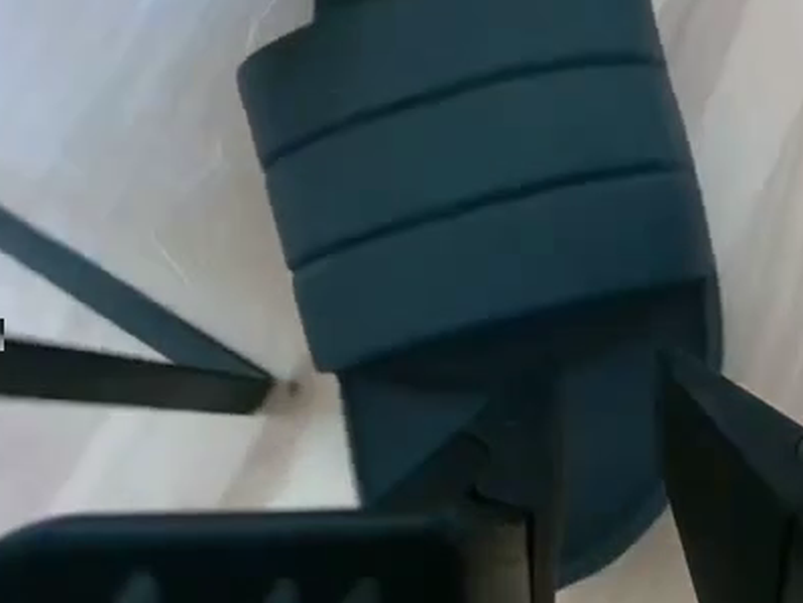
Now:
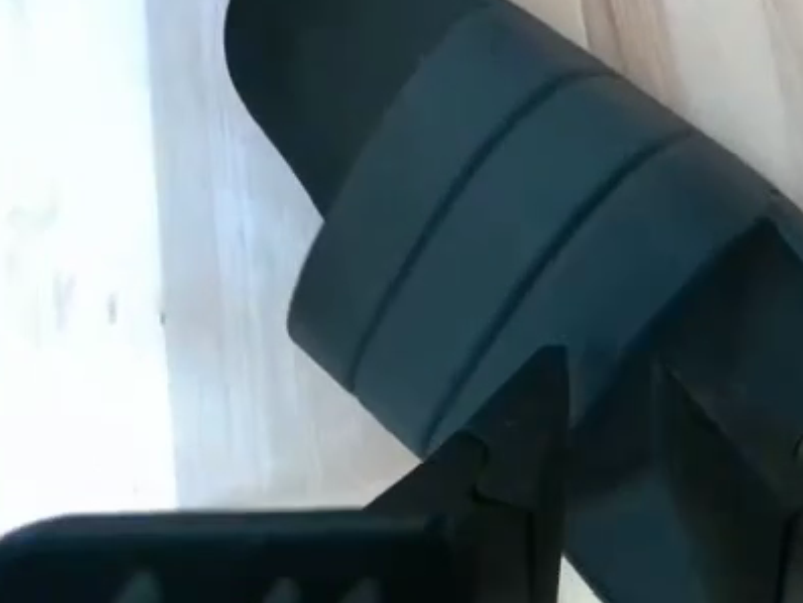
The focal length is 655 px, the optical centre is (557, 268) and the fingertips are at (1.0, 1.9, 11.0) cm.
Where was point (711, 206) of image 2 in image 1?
[672, 244]
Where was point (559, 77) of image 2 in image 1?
[636, 56]
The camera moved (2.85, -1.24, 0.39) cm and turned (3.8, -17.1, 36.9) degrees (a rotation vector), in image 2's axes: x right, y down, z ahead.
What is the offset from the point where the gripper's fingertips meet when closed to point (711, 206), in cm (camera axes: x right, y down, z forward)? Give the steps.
Same point in image 1: (672, 244)
Lens distortion: small
With the camera's turn undone = (672, 244) rotated by (-3.8, 17.1, -36.9) degrees = (847, 149)
Disparity in x = 847 - 711 = 136 px
Pixels from centre = 847 - 557 = 290 px
Depth = (focal length * move right - pixels from centre * move ahead) / disparity = (655 * 2.85 - 290 * 0.39) / 136 = (1866.75 - 113.1) / 136 = 1753.65 / 136 = 12.9 cm
Right of the camera = (x - centre x) * depth / focal length = (711 - 557) * 12.9 / 655 = 3.0 cm
Down from the camera = (y - centre y) * depth / focal length = (206 - 268) * 12.9 / 655 = -1.2 cm
From the fingertips = (right, down, depth) - fingertips = (3.0, -1.2, 12.9) - (1.0, 1.9, 11.0) = (2.0, -3.1, 1.9) cm
Between the fingers? no
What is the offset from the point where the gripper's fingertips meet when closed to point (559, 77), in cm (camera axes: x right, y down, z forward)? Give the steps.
Same point in image 1: (636, 56)
Lens distortion: small
With the camera's turn undone = (636, 56) rotated by (-3.8, 17.1, -36.9) degrees = (690, 24)
Disparity in x = 690 - 559 = 131 px
Pixels from centre = 690 - 557 = 133 px
Depth = (focal length * move right - pixels from centre * move ahead) / disparity = (655 * 2.85 - 133 * 0.39) / 131 = (1866.75 - 51.87) / 131 = 1814.88 / 131 = 13.9 cm
Right of the camera = (x - centre x) * depth / focal length = (559 - 557) * 13.9 / 655 = 0.0 cm
Down from the camera = (y - centre y) * depth / focal length = (77 - 268) * 13.9 / 655 = -4.1 cm
From the fingertips = (right, down, depth) - fingertips = (0.0, -4.1, 13.9) - (1.0, 1.9, 11.0) = (-1.0, -6.0, 2.9) cm
Between the fingers? no
